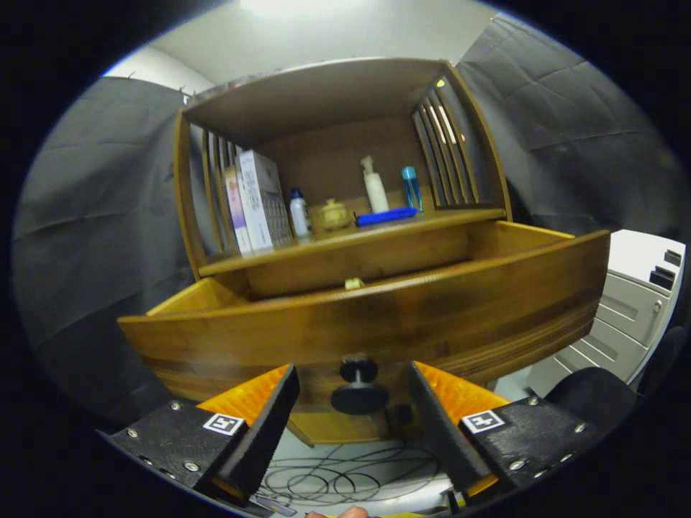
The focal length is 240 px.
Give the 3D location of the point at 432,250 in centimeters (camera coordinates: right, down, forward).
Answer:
(17.4, -2.2, 44.8)

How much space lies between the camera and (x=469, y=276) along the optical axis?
0.451ft

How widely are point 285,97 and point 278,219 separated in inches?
13.40

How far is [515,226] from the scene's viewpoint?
0.258 m

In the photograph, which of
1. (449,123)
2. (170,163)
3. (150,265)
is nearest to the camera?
(449,123)

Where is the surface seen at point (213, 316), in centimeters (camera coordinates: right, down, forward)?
(-9.9, 4.8, 15.1)

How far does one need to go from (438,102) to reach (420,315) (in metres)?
0.556

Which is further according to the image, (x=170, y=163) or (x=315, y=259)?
(x=170, y=163)

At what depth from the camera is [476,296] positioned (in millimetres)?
140

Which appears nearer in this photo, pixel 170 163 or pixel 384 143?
pixel 384 143

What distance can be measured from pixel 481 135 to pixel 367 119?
0.413 meters

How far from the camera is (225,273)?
39.8 cm

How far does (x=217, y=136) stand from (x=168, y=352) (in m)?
0.554

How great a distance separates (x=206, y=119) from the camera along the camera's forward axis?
1.195 ft

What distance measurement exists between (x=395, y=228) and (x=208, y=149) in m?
0.454

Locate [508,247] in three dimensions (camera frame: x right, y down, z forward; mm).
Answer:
(238, -23, 286)

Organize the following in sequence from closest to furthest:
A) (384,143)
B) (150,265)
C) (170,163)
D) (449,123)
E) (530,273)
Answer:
(530,273), (449,123), (384,143), (150,265), (170,163)

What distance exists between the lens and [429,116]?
0.462 metres

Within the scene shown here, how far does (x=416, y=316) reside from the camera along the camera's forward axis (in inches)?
5.68

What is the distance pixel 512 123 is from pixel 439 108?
0.820 metres

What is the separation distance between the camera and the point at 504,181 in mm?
302

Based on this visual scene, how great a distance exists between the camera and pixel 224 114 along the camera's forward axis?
37.1 cm
